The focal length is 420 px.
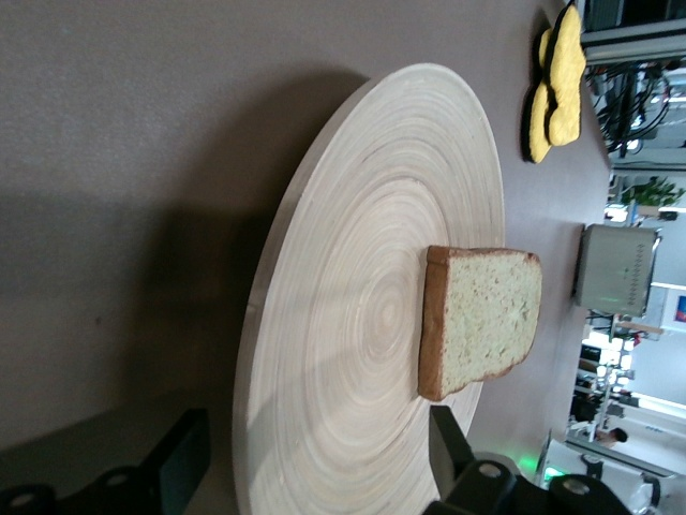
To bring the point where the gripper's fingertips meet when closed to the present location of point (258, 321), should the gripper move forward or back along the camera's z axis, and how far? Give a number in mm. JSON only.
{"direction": "back", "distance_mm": 27}

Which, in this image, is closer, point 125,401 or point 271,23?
point 125,401

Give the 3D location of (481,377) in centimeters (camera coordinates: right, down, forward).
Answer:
(11.2, 9.5, 34.3)

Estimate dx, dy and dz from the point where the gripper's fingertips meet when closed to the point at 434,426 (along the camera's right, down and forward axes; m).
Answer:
(0.040, -0.008, -0.027)

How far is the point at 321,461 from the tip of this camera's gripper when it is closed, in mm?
69

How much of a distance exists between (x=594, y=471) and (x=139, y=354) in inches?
53.43

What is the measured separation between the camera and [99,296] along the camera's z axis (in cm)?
13.4

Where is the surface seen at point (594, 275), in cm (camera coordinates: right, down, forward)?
(70.5, 3.7, 117.2)

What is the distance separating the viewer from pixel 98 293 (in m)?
0.134

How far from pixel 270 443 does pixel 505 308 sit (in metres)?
0.252

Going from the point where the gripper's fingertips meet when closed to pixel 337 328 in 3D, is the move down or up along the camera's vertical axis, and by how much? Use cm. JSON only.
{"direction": "up", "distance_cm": 2.6}

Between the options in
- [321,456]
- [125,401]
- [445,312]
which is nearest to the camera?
[125,401]

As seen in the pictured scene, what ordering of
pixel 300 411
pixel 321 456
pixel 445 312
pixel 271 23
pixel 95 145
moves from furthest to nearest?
pixel 445 312
pixel 321 456
pixel 300 411
pixel 271 23
pixel 95 145

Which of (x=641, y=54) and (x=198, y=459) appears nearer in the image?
(x=198, y=459)

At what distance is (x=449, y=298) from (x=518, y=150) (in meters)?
0.305

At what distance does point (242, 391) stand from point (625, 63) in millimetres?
817

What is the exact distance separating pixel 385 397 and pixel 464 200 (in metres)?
0.159

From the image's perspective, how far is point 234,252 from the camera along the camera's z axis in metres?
0.178

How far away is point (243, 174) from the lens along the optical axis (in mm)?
176

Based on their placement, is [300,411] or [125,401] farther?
[300,411]

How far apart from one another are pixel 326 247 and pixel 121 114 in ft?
0.311

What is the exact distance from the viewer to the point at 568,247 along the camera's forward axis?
1.013 metres

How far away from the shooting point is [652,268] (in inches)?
42.78

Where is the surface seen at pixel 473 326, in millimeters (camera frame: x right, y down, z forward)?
(100, 50, 326)

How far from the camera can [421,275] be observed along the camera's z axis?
30.8 centimetres

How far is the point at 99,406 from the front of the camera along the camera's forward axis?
0.140 m

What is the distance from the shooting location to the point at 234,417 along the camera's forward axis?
0.464 feet
